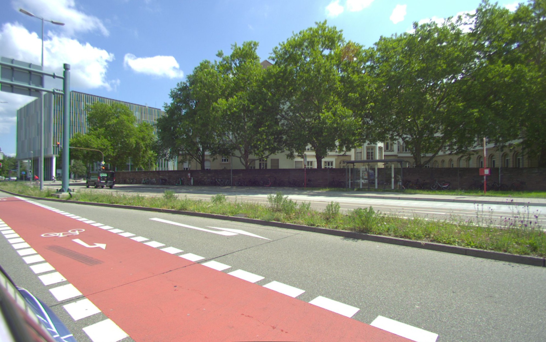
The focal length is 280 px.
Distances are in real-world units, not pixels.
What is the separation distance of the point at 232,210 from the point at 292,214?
2167 millimetres

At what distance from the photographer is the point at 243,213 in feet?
29.9

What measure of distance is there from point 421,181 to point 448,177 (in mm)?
2433

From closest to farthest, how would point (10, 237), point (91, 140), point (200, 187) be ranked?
point (10, 237)
point (200, 187)
point (91, 140)

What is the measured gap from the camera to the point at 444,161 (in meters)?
60.3

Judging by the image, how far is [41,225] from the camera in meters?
8.22

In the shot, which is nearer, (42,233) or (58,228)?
(42,233)

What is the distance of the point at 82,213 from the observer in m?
10.7

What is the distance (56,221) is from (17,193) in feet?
51.5

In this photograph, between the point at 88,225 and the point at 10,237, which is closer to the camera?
the point at 10,237

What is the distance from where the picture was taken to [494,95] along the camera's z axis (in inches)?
1019

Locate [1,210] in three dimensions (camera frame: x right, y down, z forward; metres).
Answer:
(-11.24, 1.64, 11.93)

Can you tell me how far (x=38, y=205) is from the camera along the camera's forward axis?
43.7 feet

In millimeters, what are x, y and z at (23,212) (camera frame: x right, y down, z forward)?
(-9533, 1610, 11008)

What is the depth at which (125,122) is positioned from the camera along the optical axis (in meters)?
52.2

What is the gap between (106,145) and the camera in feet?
165

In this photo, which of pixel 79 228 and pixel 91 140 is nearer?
pixel 79 228

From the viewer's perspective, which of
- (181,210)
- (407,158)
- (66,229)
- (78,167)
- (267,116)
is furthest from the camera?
(78,167)

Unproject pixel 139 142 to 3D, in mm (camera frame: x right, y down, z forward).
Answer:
(-24790, -5086, 54296)

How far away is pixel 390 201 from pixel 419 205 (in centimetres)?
277

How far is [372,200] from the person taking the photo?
18.6 meters

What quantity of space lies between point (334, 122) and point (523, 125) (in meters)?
18.6

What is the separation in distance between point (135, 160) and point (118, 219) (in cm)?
5474
